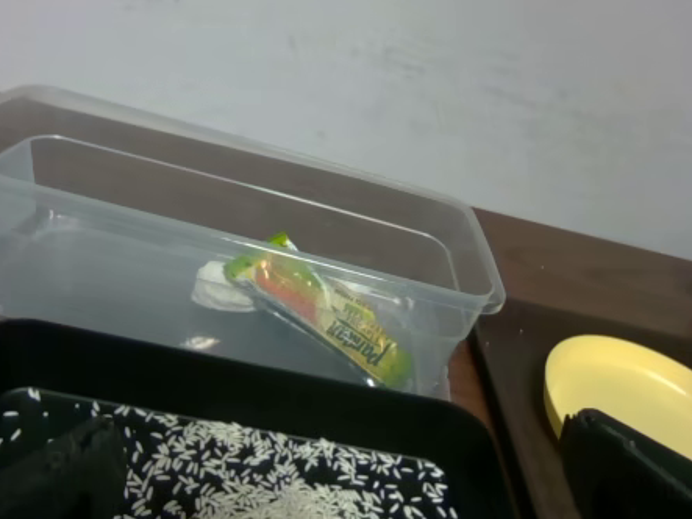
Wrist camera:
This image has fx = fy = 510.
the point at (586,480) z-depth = 8.2 cm
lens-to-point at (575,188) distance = 63.0 cm
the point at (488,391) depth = 35.4 cm
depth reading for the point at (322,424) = 28.2 cm
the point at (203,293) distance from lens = 26.9 cm
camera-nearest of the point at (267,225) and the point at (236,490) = the point at (236,490)
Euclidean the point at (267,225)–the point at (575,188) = 42.8 cm
